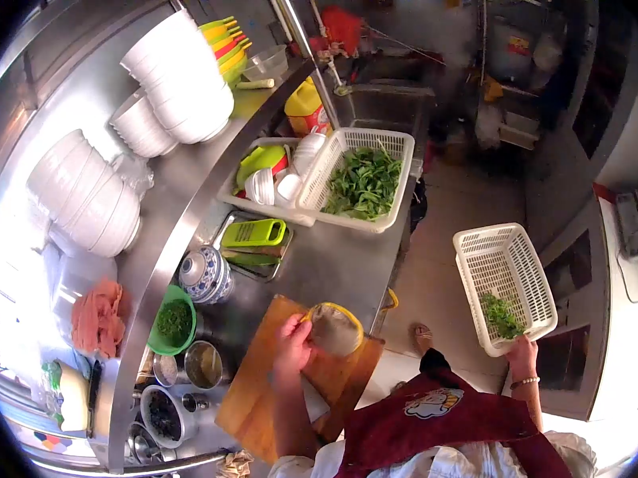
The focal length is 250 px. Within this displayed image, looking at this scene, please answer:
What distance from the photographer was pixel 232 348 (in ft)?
2.309

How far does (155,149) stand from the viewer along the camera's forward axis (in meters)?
0.481

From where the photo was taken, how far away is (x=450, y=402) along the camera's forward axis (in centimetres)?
25.2

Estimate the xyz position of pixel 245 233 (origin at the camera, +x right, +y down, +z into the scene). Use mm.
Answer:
(-258, -19, 838)

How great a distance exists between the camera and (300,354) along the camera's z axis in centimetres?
41.9

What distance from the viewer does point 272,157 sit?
0.818 m

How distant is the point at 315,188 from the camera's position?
2.292ft

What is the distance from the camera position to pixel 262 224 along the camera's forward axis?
819 mm

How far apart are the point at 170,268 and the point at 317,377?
1.475ft

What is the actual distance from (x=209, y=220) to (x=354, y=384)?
2.412 feet

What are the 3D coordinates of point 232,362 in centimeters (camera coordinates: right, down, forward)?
(-28.3, 40.0, 68.7)

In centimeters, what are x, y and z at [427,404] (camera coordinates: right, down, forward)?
(15.4, 24.3, 26.9)

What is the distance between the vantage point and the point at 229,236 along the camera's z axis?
0.872 m

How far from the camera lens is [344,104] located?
1.224 meters
